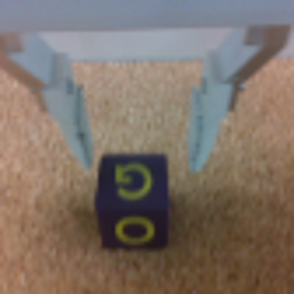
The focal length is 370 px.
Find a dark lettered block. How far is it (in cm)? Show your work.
Pixel: (131, 204)
Endpoints: (131, 155), (131, 246)
Size in the image = 246 - 155 = 91 px
Physical size ≈ 4.6 cm
Distance = focal length · physical size / size in the image = 370 · 4.6 / 91 = 18.7 cm
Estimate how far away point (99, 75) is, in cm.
29.5
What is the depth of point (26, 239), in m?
0.202
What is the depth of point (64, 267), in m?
0.192
